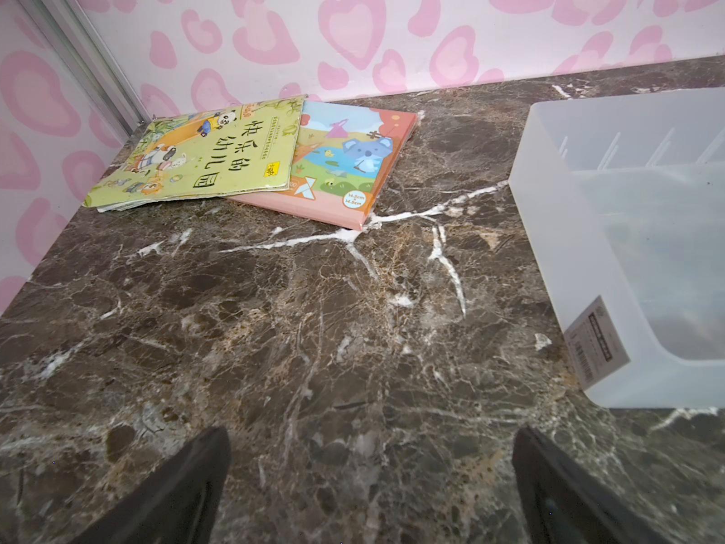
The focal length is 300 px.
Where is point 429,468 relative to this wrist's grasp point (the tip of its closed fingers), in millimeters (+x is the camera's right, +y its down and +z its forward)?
(29, 35, 46)

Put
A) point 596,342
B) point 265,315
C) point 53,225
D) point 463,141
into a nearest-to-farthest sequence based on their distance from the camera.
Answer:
point 596,342
point 265,315
point 463,141
point 53,225

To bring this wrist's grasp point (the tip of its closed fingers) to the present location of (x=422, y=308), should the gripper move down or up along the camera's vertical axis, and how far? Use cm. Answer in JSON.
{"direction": "up", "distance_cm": 2.9}

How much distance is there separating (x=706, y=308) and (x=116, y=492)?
323 mm

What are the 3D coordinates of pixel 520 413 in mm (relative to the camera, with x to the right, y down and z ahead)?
(78, 66, 149)

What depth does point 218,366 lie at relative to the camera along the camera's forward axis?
0.182m

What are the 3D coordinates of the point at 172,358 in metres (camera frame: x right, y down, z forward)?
(-0.114, 0.049, 0.188)

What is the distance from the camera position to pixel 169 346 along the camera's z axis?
7.59 inches

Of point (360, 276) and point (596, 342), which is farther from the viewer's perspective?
point (360, 276)

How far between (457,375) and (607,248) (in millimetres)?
90

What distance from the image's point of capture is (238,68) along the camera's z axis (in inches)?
14.05

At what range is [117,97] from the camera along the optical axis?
360 millimetres

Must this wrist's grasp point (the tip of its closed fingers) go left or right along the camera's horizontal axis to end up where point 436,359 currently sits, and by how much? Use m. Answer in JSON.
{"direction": "right", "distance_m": 0.038}

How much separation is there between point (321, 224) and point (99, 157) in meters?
0.305

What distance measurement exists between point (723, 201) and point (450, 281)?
20.2 cm

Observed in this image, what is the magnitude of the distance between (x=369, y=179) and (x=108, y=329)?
20.6 centimetres

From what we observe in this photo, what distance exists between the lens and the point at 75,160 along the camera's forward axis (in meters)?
0.331

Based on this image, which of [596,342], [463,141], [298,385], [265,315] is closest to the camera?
[596,342]

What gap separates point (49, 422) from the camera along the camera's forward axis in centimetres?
17.4

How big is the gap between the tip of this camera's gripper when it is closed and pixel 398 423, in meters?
0.064

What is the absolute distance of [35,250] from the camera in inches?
11.35

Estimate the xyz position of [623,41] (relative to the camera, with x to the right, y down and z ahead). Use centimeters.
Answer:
(28.9, -23.8, 32.6)

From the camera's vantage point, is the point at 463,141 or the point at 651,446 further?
the point at 463,141

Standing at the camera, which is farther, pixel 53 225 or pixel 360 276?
pixel 53 225

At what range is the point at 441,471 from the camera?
0.459ft

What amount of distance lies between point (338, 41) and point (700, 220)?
0.356 meters

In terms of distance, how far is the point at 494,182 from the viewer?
243 millimetres
